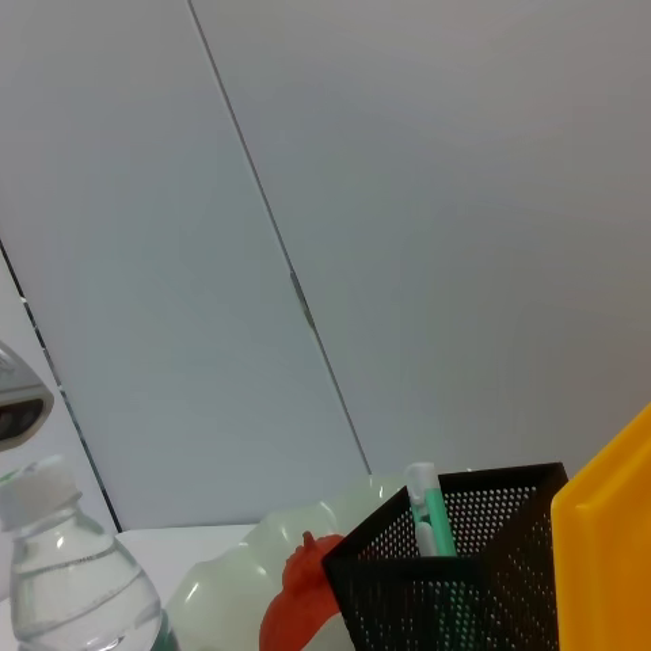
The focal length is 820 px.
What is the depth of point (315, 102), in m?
0.60
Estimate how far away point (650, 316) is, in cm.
49.0
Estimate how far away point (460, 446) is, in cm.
61.1
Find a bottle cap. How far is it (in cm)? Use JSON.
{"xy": [37, 488], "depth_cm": 33.0}
